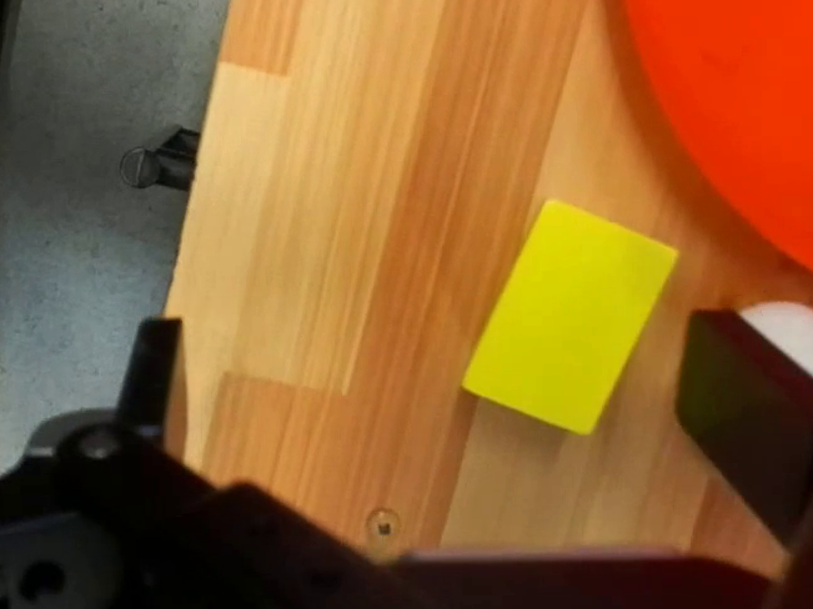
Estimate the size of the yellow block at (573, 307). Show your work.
Actual size ≈ 4.1 cm
Endpoints: (524, 414), (613, 223)
Size in the image = √((613 - 524)² + (414 - 223)²) = 211 px
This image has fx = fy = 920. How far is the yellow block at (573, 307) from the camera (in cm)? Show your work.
Depth = focal length × actual size / size in the image = 920 × 4.1 / 211 = 17.9 cm
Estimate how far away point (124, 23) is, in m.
0.756
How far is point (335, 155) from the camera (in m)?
0.208
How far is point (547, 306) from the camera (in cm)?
17.5
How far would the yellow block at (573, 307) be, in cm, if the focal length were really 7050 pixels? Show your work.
Depth = focal length × actual size / size in the image = 7050 × 4.1 / 211 = 137.0 cm
